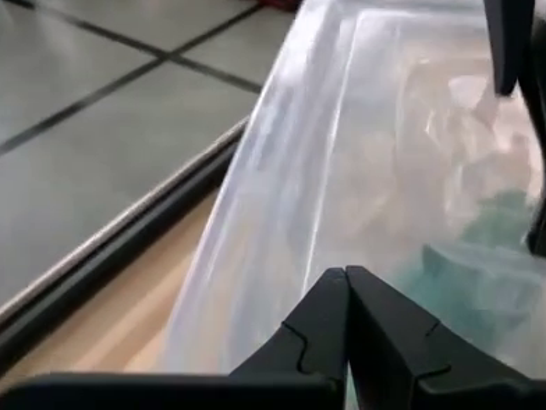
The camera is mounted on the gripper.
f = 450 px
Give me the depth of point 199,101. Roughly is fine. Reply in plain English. Somewhere near 2.1 m.
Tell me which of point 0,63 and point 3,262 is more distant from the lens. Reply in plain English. Point 0,63.
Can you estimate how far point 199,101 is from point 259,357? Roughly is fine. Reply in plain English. Looks like 2.1 m.
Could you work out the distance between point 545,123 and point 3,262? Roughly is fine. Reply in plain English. Around 1.6 m.
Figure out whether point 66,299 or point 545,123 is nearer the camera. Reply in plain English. The nearer one is point 545,123.
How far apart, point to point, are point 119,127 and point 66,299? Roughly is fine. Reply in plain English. Roughly 1.8 m in a straight line.
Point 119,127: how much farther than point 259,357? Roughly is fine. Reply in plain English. Around 1.9 m deeper.
